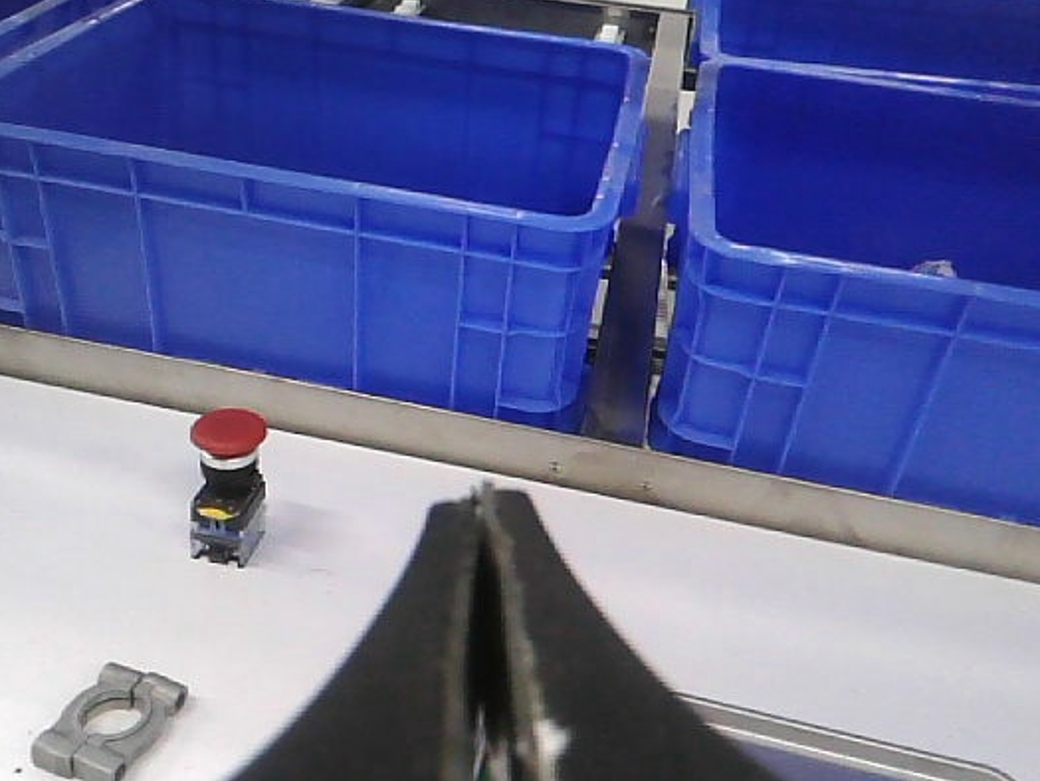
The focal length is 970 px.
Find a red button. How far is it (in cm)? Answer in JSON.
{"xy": [228, 433], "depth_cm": 49.6}
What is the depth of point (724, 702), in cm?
45.9
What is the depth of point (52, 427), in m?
0.617
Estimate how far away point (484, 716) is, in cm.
9.4
